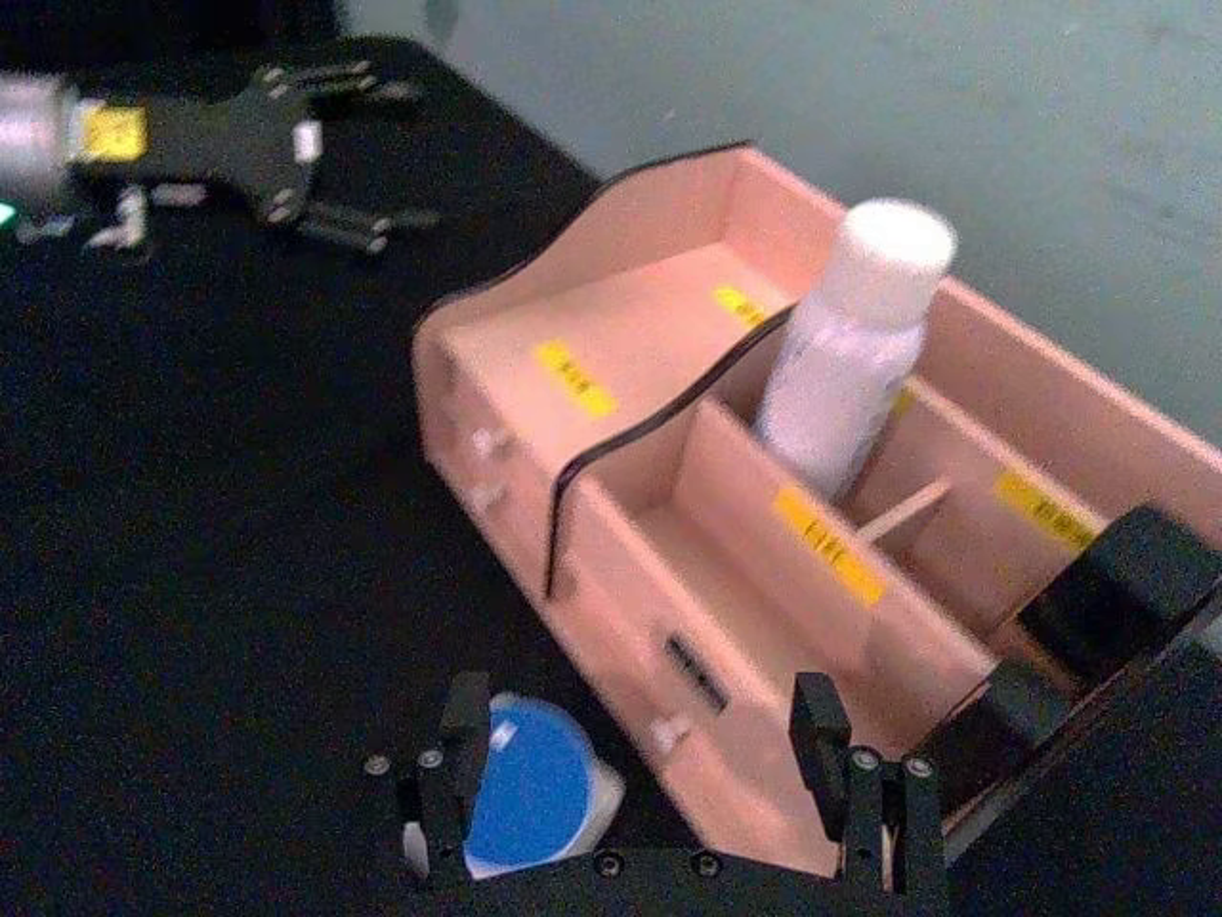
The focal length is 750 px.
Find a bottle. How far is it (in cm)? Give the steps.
Position in the image: (854, 335)
Endpoints: (789, 466), (919, 205)
Apparent size = sqrt((919 - 789)**2 + (466 - 205)**2) = 292 px
True size ~ 9.8 cm
Depth = focal length * true size / apparent size = 750 * 9.8 / 292 = 25.2 cm
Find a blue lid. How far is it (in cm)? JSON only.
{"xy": [531, 803], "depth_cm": 23.2}
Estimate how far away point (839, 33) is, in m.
0.407
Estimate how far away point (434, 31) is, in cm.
75.6
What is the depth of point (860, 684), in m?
0.274
